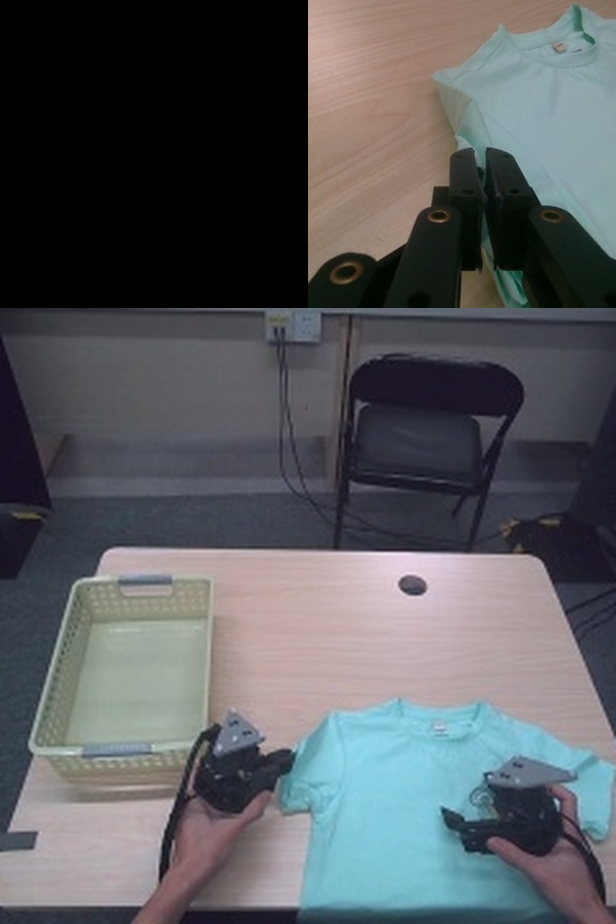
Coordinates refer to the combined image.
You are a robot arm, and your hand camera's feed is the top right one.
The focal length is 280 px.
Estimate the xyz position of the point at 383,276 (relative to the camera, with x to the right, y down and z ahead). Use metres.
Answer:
(-0.017, 0.027, 0.061)

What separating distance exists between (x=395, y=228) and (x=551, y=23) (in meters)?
0.284

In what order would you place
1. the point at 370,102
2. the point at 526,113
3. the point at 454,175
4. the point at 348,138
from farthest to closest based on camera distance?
the point at 526,113 > the point at 370,102 > the point at 348,138 > the point at 454,175

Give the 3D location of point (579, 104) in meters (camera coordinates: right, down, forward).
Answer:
(0.094, -0.040, 0.226)

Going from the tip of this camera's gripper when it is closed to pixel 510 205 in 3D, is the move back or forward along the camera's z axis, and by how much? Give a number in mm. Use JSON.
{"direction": "back", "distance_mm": 37}

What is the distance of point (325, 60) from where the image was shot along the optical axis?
0.197 metres

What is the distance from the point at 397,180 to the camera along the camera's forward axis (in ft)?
0.502

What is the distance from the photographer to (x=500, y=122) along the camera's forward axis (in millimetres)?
193

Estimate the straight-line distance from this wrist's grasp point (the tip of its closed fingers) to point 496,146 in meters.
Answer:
0.066

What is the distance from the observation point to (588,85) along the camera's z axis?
24.3 centimetres

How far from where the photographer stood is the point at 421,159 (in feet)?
0.540

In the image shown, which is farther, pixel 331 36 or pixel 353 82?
pixel 331 36

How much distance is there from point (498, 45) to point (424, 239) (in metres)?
0.213

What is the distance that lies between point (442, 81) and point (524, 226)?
0.140 meters

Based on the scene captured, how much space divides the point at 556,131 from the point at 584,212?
0.203 ft

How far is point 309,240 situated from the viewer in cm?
12.5

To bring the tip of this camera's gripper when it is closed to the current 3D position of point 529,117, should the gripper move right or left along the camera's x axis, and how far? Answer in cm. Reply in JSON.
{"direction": "right", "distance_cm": 4.3}

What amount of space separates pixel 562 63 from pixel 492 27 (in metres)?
0.080

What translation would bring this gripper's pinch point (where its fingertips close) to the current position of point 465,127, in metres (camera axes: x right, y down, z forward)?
(-0.004, -0.023, 0.054)

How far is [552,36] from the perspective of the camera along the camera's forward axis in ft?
0.910

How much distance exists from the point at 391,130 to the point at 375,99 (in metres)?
0.029

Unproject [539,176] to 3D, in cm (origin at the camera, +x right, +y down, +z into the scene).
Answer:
(4.8, 1.4, 17.4)

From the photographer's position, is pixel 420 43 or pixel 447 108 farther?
pixel 420 43

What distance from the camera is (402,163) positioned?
160 millimetres

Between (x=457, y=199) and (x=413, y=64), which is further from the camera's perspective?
(x=413, y=64)

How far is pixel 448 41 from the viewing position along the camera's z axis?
0.803 feet

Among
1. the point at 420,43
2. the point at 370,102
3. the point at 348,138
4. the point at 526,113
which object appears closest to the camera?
the point at 348,138
